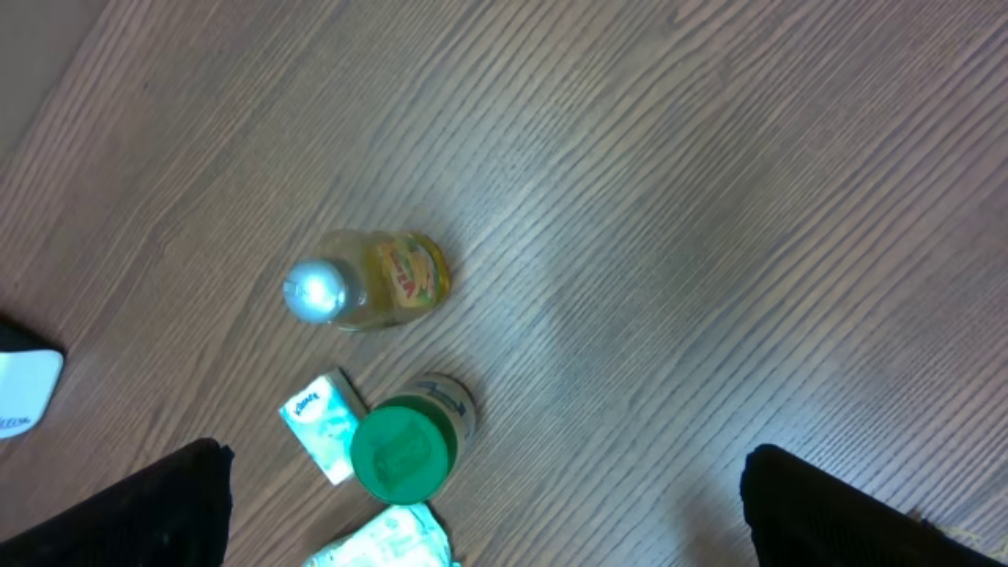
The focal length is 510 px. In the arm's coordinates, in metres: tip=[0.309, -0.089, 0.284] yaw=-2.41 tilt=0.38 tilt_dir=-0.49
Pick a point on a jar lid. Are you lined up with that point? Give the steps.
Jar lid: pixel (400, 455)
Where the gripper would land: (554, 299)
Offset right in the image ≈ -0.094 m
Offset up in the image ≈ -0.093 m
Image right, in the arm's axes = (cos(yaw), sin(yaw)) = (cos(-2.41), sin(-2.41)) = (-0.744, -0.668)
Image up, in the arm's axes = (-sin(yaw), cos(yaw)) = (0.668, -0.744)
Move = offset right * image right + offset up * image up = -0.094 * (-0.744, -0.668) + (-0.093) * (0.668, -0.744) = (0.008, 0.132) m
New position = tip + move = (0.309, -0.089) + (0.008, 0.132) = (0.317, 0.043) m
Length of the move = sqrt(0.008^2 + 0.132^2) = 0.132 m
Lined up (within 0.02 m)? 0.132 >= 0.02, so no
